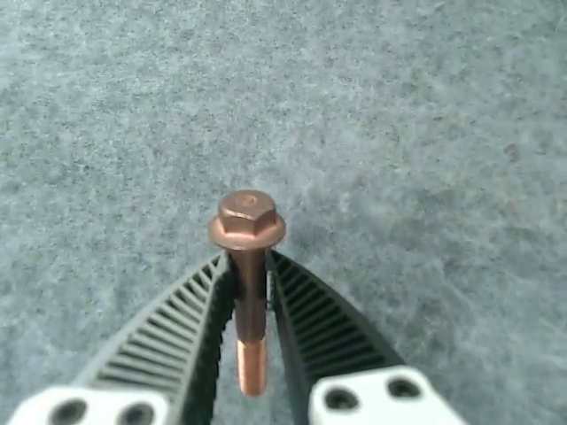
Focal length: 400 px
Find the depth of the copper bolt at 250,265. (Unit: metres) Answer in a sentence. I'd say 0.116 m.
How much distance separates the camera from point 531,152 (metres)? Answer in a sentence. It's about 0.205 m away.
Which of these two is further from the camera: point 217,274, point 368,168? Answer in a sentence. That's point 368,168.
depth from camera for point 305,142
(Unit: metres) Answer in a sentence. I'd estimate 0.206 m.
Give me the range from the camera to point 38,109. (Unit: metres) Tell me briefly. About 0.213 m.
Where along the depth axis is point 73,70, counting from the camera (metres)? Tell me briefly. Estimated at 0.226 m.
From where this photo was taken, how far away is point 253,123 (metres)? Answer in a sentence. The camera is 0.211 m from point 253,123.
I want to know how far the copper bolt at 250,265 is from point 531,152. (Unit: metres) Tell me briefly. Straight line: 0.169 m.
